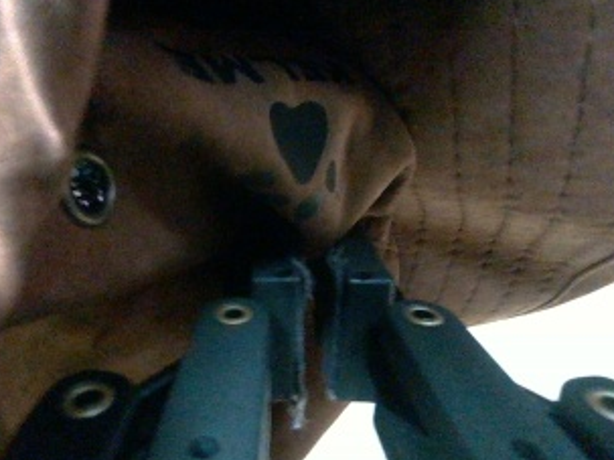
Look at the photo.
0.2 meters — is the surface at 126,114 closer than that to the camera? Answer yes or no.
Yes.
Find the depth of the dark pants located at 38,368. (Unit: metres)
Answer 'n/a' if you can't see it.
n/a
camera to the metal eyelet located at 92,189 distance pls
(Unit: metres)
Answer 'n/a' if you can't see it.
About 0.066 meters.
